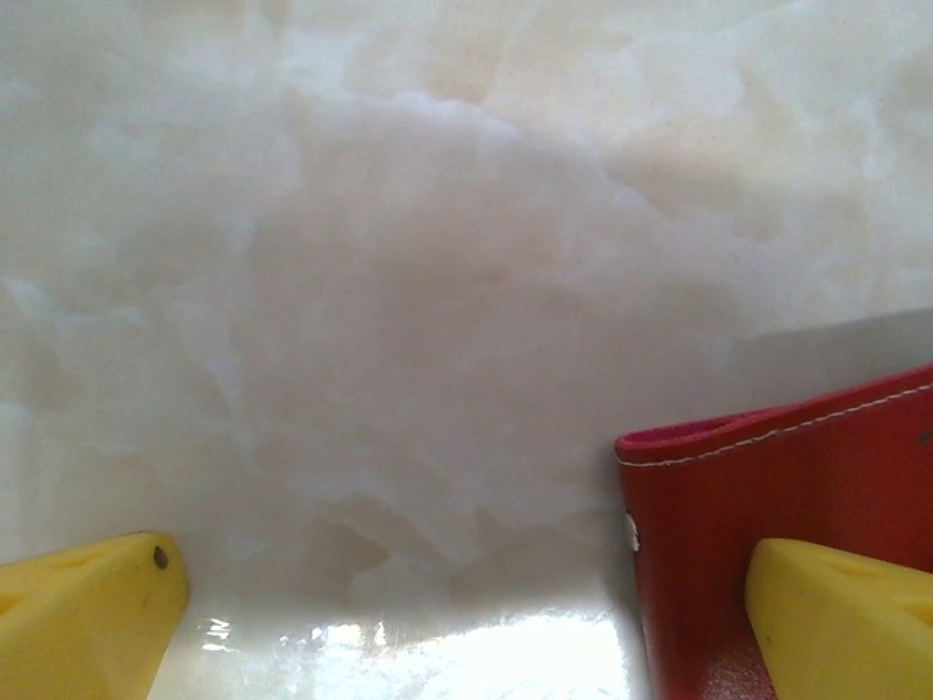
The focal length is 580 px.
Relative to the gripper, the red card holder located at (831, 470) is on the right.
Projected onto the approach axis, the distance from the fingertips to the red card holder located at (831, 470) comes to 0.3 inches.
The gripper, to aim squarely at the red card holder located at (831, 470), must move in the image up.
